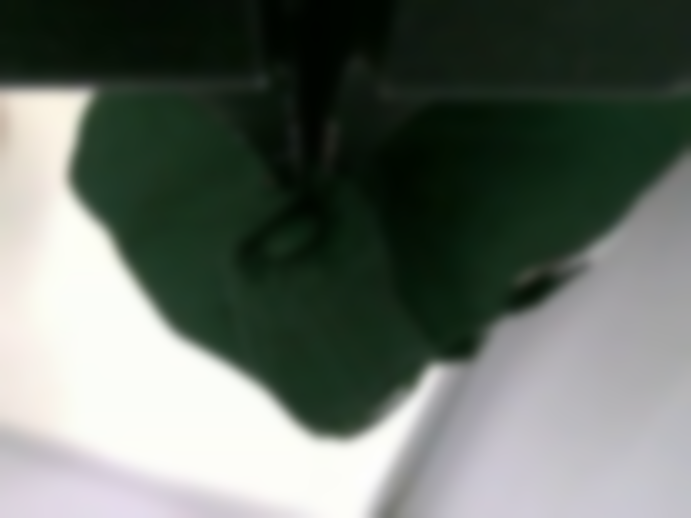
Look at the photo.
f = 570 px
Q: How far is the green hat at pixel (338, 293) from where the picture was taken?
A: Roughly 14.0 cm.
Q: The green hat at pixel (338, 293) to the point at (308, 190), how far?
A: It's about 2.8 cm.
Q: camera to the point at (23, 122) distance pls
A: Estimated at 52.1 cm.
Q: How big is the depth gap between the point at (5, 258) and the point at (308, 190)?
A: About 44.3 cm.
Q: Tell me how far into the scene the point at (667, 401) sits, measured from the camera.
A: 35.6 cm from the camera.
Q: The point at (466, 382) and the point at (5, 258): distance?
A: roughly 52.2 cm
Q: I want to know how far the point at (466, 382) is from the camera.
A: I'd estimate 64.7 cm.
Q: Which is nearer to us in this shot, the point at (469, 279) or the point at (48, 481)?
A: The point at (469, 279) is nearer.
